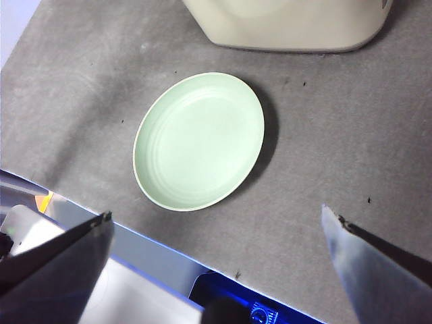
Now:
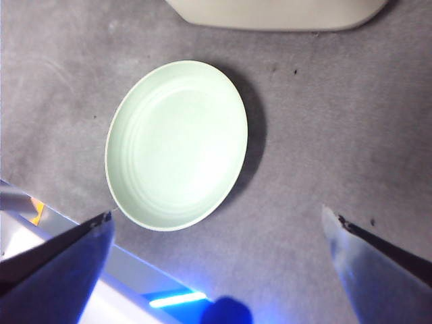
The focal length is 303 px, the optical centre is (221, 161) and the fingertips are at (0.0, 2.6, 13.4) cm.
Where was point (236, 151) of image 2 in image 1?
[253, 146]
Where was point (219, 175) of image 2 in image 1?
[235, 166]
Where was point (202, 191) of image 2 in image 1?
[220, 179]
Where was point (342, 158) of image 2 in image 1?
[343, 150]
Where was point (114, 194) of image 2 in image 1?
[140, 183]
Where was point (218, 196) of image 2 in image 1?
[233, 183]
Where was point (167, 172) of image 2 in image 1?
[188, 165]
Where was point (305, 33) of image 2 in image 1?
[313, 54]
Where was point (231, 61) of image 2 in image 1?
[249, 76]
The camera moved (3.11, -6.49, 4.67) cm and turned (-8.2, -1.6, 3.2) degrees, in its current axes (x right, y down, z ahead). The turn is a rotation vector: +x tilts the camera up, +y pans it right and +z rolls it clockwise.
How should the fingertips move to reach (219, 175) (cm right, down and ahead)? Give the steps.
Same point in image 1: (235, 166)
Lens distortion: small
Without the rotation = (235, 166) rotated by (8.2, 1.6, -3.2) degrees = (243, 121)
Shift in y = 121 - 175 = -54 px
Pixels from centre = 121 - 161 = -40 px
Depth = (focal length × move down - pixels from centre × move ahead) / shift = (303 × (-6.49) - (-40) × 4.67) / (-54) = (-1966.47 - (-186.8)) / (-54) = -1779.67 / (-54) = 33.0 cm
Right of the camera = (x - centre x) × depth / focal length = (219 - 221) × 33.0 / 303 = -0.2 cm
Down from the camera = (y - centre y) × depth / focal length = (175 - 161) × 33.0 / 303 = 1.5 cm
Offset = (right, down, depth) - fingertips = (-0.2, 1.5, 33.0) - (0.0, 2.6, 13.4) = (-0.2, -1.1, 19.6) cm
Would the fingertips close on that exact spot? no
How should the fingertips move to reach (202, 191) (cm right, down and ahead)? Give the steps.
Same point in image 1: (220, 179)
Lens distortion: small
Without the rotation = (220, 179) rotated by (8.2, 1.6, -3.2) degrees = (228, 135)
Shift in y = 135 - 191 = -56 px
Pixels from centre = 135 - 161 = -26 px
Depth = (focal length × move down - pixels from centre × move ahead) / shift = (303 × (-6.49) - (-26) × 4.67) / (-56) = (-1966.47 - (-121.42)) / (-56) = -1845.05 / (-56) = 32.9 cm
Right of the camera = (x - centre x) × depth / focal length = (202 - 221) × 32.9 / 303 = -2.1 cm
Down from the camera = (y - centre y) × depth / focal length = (191 - 161) × 32.9 / 303 = 3.3 cm
Offset = (right, down, depth) - fingertips = (-2.1, 3.3, 32.9) - (0.0, 2.6, 13.4) = (-2.1, 0.7, 19.5) cm
Would the fingertips close on that exact spot? no
